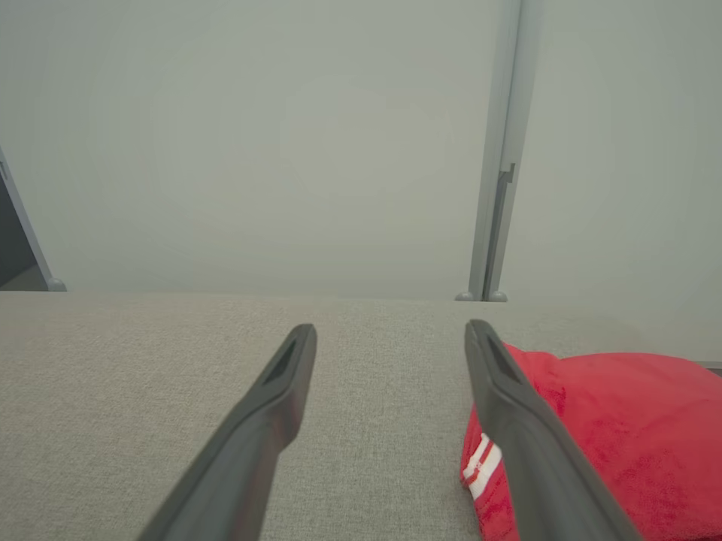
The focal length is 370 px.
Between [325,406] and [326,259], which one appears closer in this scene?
[325,406]

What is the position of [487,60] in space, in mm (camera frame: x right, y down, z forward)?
(205, -341, 584)

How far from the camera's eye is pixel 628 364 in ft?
0.899

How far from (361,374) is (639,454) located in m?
0.209

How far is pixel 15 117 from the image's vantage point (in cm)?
67.6

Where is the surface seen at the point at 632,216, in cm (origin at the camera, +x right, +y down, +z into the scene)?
(50.7, -10.2, 65.7)

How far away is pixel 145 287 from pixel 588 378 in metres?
0.849

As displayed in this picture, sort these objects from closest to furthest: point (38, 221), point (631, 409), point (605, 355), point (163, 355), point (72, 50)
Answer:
point (631, 409), point (605, 355), point (163, 355), point (72, 50), point (38, 221)

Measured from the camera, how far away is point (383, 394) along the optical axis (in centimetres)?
31.4

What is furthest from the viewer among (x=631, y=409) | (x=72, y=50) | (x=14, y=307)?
(x=72, y=50)

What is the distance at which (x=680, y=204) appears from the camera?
2.092ft

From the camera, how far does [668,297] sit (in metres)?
0.722

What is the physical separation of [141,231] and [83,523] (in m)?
0.648

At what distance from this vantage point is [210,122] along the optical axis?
0.664m

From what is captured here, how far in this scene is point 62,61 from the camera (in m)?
0.627

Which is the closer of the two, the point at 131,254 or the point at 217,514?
the point at 217,514

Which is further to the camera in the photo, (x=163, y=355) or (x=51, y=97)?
(x=51, y=97)

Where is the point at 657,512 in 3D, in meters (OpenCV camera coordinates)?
(0.158, 0.130, 0.183)

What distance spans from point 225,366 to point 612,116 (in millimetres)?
692

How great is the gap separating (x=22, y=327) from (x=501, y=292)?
75.4cm

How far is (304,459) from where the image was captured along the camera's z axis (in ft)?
0.849

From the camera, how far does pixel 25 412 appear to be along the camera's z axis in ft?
1.026

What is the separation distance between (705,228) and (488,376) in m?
0.854
